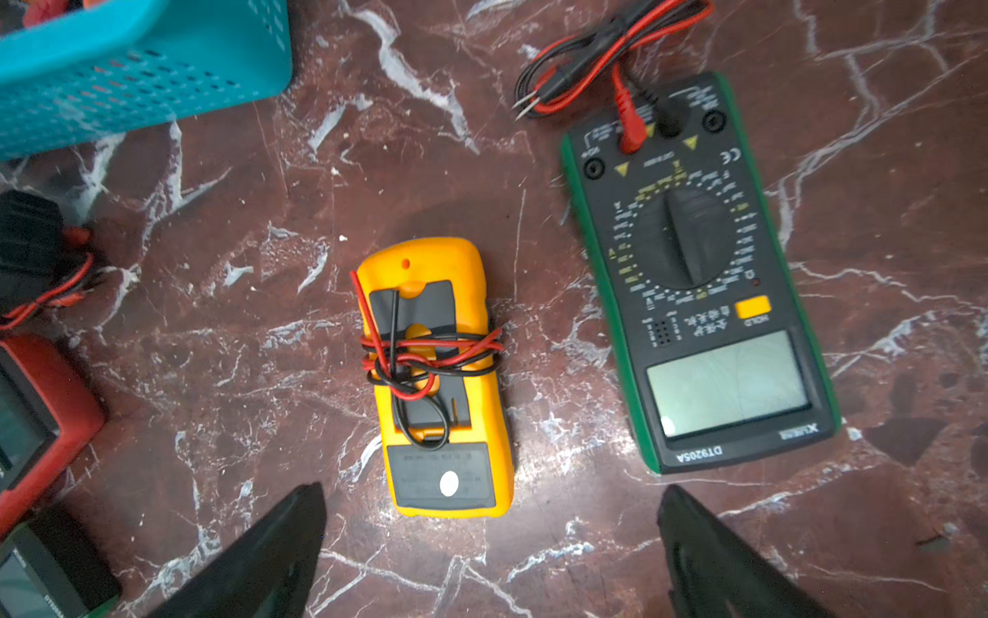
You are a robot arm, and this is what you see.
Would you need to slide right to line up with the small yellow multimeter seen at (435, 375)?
No
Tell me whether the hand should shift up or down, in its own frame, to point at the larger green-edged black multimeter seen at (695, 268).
For pointing at the larger green-edged black multimeter seen at (695, 268), the required vertical shift in the end effector's frame is up.
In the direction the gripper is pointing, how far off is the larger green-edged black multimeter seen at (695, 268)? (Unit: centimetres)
The larger green-edged black multimeter seen at (695, 268) is 8.8 centimetres ahead.
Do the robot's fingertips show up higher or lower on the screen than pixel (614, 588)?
The robot's fingertips are higher in the picture.
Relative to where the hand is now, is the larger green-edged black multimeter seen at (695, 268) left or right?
It's right for the larger green-edged black multimeter seen at (695, 268).
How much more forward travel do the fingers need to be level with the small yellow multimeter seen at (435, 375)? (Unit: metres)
0.077 metres more.
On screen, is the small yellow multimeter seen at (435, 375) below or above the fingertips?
The small yellow multimeter seen at (435, 375) appears above the fingertips in the picture.
